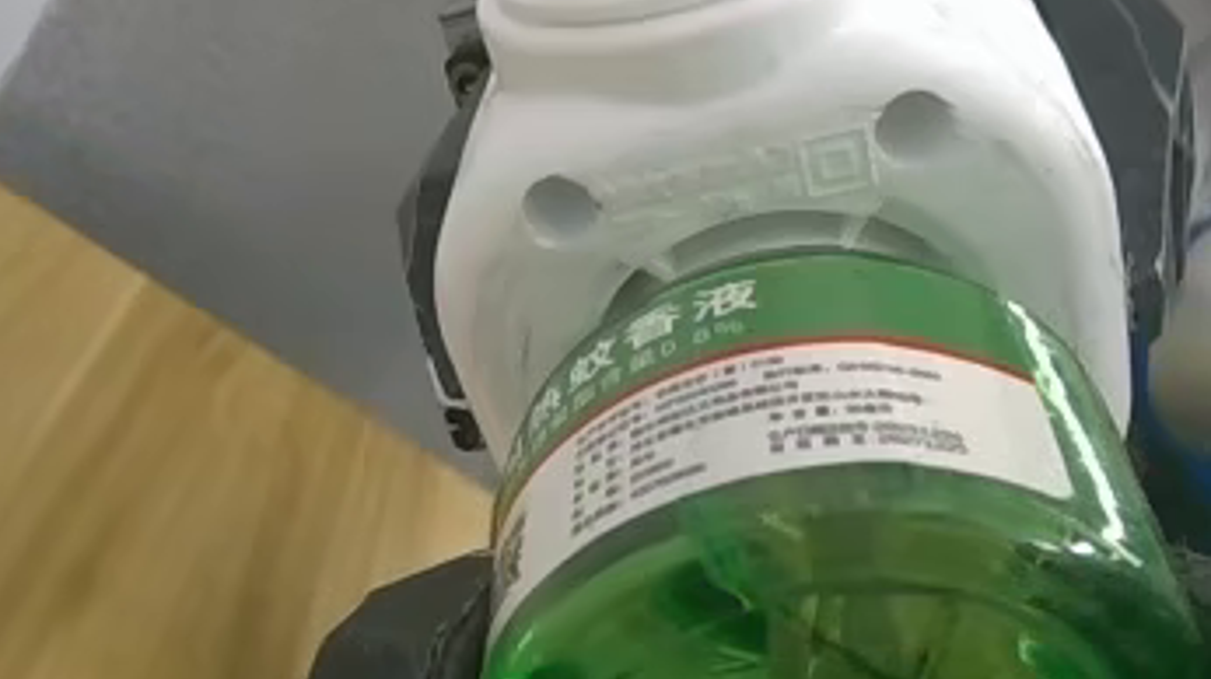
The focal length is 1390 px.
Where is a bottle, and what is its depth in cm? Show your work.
Pixel: (845, 670)
Edges: (495, 612), (1188, 612)
Span in pixels = 1188 - 495 = 693 px
Real span: about 3.7 cm
Distance = focal length * real span / span in pixels = 1390 * 3.7 / 693 = 7.4 cm
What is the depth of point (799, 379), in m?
0.081
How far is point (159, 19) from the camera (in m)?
0.611
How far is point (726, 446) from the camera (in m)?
0.080
